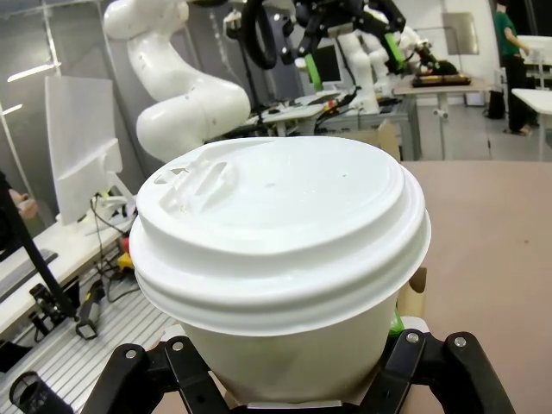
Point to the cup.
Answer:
(277, 258)

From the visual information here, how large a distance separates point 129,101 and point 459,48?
5563 millimetres

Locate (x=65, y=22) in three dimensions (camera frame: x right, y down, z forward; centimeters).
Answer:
(-202.4, -183.7, 211.0)

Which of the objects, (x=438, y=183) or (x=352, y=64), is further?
(x=352, y=64)

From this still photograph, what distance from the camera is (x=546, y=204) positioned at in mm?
381

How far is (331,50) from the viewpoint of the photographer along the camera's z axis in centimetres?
266.8

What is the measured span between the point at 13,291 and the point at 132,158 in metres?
2.650

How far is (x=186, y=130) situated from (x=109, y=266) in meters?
0.505

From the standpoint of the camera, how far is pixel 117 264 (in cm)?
84.3

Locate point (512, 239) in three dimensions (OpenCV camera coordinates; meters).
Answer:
(0.326, 0.035, 0.346)

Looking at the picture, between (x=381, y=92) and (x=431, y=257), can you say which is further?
(x=381, y=92)

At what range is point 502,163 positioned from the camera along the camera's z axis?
0.551 m

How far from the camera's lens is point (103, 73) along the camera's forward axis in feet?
8.536

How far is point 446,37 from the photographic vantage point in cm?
459.9

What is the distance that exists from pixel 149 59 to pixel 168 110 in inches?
7.22

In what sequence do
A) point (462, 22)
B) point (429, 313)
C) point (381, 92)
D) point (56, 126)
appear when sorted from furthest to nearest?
point (462, 22), point (381, 92), point (56, 126), point (429, 313)

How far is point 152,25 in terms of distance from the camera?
0.615m

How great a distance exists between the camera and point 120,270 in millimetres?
822
